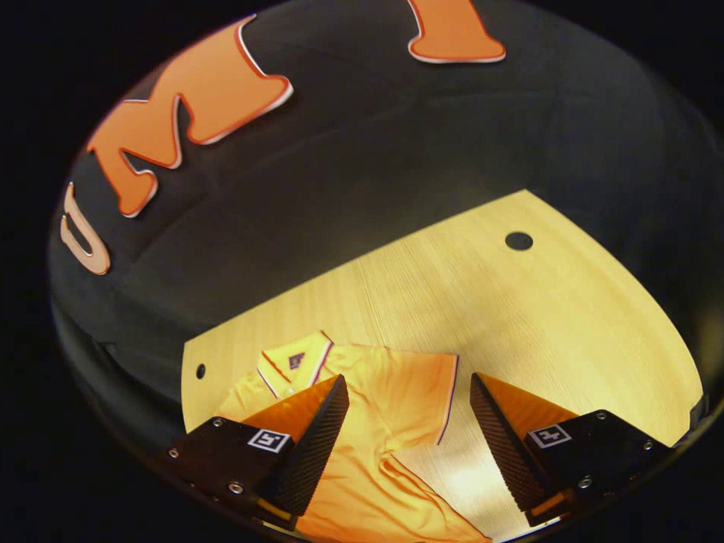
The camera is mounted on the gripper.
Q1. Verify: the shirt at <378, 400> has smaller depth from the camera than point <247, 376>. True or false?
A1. True.

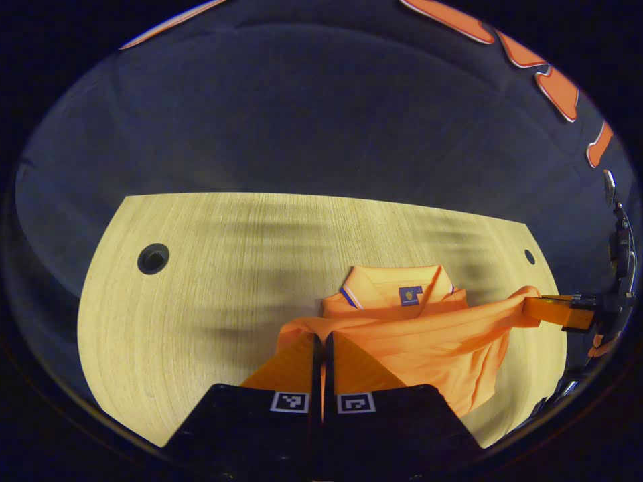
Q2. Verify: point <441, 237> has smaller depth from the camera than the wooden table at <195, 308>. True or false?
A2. False.

